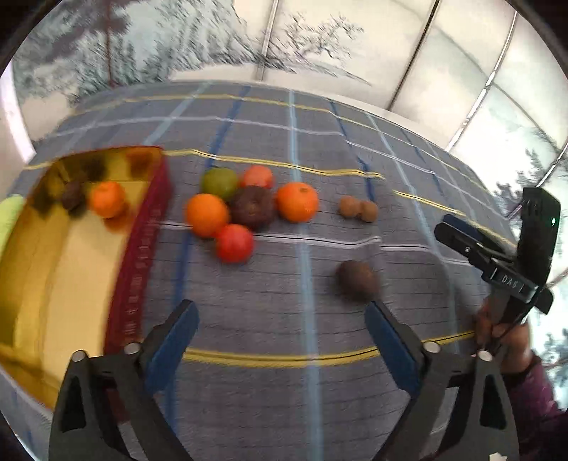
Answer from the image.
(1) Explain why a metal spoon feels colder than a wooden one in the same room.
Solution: Metal conducts heat away from your hand faster than wood does, so it feels colder even at the same temperature.
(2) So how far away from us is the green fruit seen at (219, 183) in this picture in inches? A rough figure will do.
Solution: 7 inches
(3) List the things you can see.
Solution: I can see a checked tabletop, round fruit-like items in red, orange, green and brown, an open box, a hand holding a black device, and black gripper fingers.
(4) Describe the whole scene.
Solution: A grey table with blue and yellow check lines holds a cluster of round, fruit-like items, with a few more set apart. On the left is an open box with a dark red side, and on the right a hand holds a black device. Black gripper fingers reach in from the bottom edge.
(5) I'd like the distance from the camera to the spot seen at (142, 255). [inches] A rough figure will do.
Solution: 6 inches
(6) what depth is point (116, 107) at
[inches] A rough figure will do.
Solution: 12 inches
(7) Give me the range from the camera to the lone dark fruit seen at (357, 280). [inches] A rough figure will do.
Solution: 6 inches
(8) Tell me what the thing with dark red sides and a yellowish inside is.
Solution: It's an open box or tray with a couple of round fruit-like items in it.
